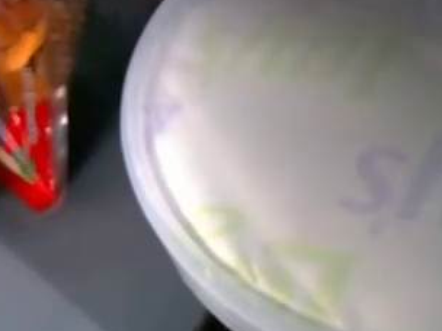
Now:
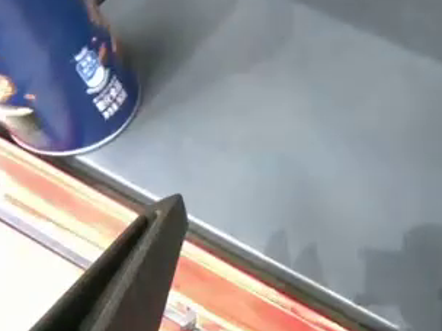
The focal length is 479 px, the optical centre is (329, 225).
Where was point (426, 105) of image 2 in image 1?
out of view
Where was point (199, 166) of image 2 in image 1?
out of view
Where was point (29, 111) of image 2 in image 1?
out of view
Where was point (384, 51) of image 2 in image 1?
out of view
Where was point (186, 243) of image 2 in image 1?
out of view
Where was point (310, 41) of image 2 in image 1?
out of view
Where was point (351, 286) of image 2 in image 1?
out of view
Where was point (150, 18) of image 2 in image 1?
out of view
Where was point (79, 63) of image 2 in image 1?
out of view
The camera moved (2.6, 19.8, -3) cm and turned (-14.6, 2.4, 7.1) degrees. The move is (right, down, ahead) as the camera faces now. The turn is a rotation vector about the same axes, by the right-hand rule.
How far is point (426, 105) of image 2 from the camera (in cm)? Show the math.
Match in image 1: out of view, so can't triangulate
Depth by eye ≈ 24.7 cm
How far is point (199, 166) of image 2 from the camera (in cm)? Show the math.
Match in image 1: out of view, so can't triangulate
Depth by eye ≈ 23.0 cm
